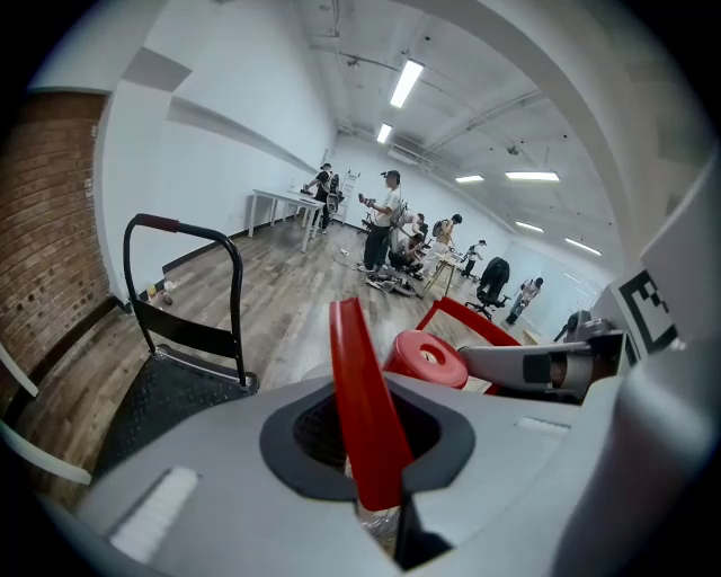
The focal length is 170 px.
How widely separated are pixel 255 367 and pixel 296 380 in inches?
9.97

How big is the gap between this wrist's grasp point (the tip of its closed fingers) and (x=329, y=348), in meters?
1.147

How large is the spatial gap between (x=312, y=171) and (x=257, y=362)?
4.762 meters

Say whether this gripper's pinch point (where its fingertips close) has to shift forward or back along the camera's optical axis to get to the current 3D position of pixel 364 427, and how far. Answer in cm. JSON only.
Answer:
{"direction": "back", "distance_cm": 5.4}

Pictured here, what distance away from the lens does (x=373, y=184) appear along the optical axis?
16.048 feet

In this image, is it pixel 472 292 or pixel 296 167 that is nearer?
pixel 296 167

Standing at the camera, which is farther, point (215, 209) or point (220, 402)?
point (215, 209)

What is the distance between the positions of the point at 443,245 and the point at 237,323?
147.64 inches

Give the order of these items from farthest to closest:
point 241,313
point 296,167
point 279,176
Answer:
point 296,167 → point 279,176 → point 241,313

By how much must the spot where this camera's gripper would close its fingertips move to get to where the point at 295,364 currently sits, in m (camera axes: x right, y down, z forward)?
(-0.400, 0.418, 0.857)

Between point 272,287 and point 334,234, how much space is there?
280.2 cm

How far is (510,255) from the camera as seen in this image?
482.6 cm

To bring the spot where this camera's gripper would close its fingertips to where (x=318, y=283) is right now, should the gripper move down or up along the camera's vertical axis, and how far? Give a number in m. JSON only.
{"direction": "up", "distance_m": 0.113}

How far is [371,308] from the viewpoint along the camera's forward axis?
1816 millimetres

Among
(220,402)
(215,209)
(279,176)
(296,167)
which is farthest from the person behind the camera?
(296,167)

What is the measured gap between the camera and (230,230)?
1874 mm

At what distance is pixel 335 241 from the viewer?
11.390ft

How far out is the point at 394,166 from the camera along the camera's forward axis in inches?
181.18

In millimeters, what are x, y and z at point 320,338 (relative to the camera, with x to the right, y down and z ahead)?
(-286, 373, 1221)

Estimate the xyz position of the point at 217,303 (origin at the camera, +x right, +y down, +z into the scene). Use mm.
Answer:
(-1086, 116, 1087)

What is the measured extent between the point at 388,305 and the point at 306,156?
3653 millimetres

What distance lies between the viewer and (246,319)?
1.088 meters

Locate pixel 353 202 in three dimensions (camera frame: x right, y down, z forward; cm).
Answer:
(-18.7, -283.5, 519.5)

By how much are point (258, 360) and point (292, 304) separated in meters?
0.600

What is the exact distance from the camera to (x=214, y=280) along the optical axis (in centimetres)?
126.2

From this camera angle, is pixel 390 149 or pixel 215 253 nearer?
pixel 215 253

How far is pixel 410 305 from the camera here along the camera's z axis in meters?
2.196
